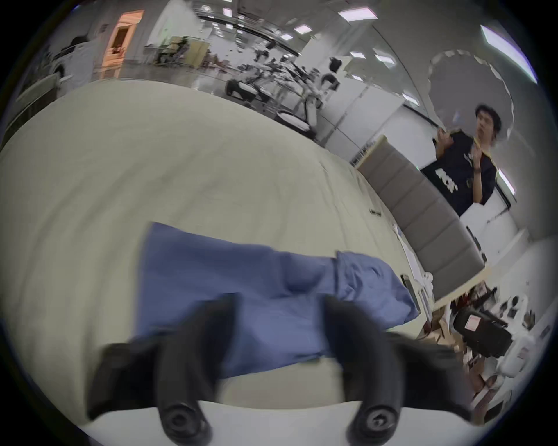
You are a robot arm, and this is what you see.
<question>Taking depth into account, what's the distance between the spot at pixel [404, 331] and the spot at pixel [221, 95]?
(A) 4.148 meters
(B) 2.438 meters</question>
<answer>(A) 4.148 meters</answer>
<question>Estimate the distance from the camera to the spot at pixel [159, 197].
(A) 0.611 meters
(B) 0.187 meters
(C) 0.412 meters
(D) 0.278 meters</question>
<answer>(B) 0.187 meters</answer>
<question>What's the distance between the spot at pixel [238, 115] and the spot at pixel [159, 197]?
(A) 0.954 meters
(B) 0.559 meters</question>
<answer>(B) 0.559 meters</answer>
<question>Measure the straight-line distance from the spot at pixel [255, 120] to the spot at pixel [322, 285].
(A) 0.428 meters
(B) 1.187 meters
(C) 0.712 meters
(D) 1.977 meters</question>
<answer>(C) 0.712 meters</answer>
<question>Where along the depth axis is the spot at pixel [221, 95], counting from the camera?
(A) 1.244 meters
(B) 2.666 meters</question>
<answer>(B) 2.666 meters</answer>
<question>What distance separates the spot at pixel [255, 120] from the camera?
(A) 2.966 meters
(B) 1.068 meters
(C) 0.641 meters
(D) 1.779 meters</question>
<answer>(C) 0.641 meters</answer>
